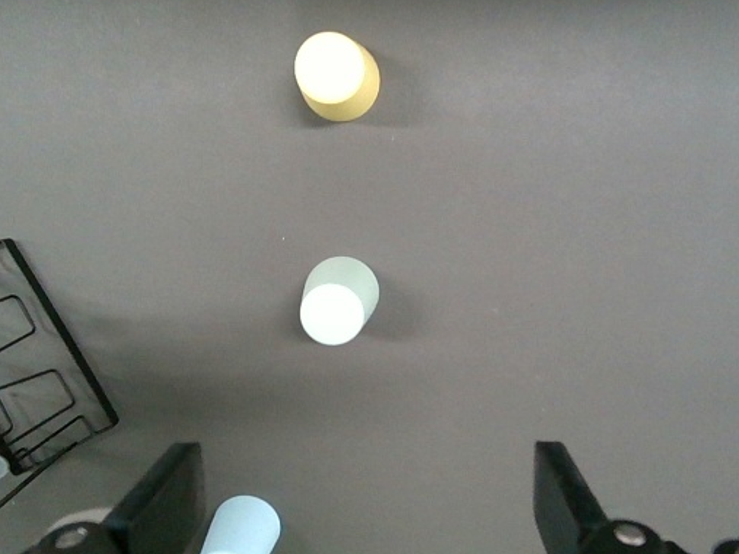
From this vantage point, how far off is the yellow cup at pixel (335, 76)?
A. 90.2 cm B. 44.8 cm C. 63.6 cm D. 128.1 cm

B.

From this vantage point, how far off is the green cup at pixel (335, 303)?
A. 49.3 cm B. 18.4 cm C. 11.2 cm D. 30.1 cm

A.

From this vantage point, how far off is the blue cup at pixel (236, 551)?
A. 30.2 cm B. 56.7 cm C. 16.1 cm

B.

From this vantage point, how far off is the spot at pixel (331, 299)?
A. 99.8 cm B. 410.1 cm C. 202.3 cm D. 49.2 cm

D.

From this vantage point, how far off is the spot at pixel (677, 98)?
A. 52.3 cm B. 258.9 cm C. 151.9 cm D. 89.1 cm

A.

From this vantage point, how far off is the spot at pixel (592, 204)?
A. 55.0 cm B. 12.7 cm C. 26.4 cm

A.

